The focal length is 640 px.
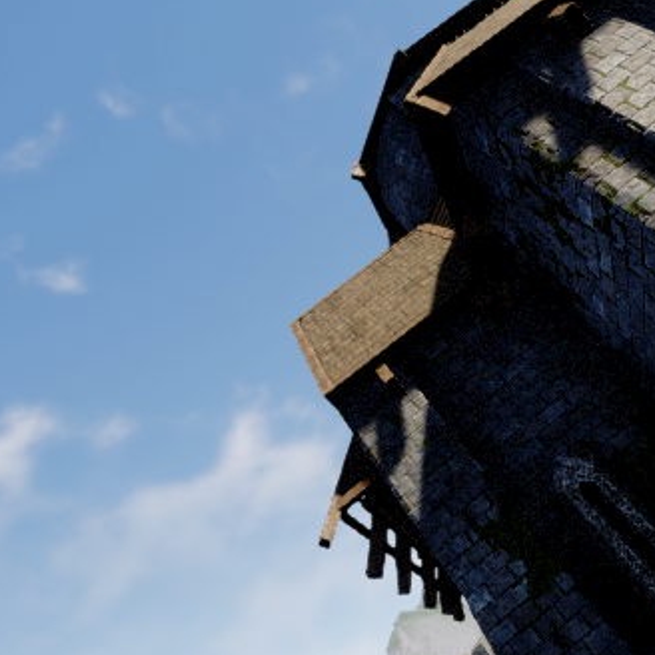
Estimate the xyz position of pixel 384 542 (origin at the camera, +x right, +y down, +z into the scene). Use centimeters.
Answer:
(82, 289, 879)

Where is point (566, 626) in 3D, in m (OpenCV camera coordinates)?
(2.32, 2.85, 6.13)

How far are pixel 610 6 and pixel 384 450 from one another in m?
5.53

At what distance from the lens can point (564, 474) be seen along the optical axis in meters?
6.94

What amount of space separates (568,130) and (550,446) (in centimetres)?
359

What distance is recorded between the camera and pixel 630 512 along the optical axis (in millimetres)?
6471

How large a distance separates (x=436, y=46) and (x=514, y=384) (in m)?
8.05

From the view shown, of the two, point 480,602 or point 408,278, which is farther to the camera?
point 408,278

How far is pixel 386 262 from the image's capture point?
11.4m

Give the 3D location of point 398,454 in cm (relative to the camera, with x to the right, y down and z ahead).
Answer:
(90, 151, 776)

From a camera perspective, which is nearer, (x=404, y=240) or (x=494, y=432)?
(x=494, y=432)

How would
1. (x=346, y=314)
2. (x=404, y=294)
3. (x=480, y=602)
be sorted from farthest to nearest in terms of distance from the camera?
(x=346, y=314)
(x=404, y=294)
(x=480, y=602)

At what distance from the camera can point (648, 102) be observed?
16.8ft

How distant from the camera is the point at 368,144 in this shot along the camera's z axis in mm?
13446

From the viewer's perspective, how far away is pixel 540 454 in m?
7.25

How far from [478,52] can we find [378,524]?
6.18m

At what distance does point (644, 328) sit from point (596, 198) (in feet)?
5.39

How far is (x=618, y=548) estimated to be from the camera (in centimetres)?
636

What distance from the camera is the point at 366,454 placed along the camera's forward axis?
8613mm

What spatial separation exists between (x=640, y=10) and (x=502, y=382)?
14.4 feet

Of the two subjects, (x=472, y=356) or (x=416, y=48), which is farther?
(x=416, y=48)

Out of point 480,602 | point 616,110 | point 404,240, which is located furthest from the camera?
point 404,240

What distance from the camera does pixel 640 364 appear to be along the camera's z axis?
681 centimetres
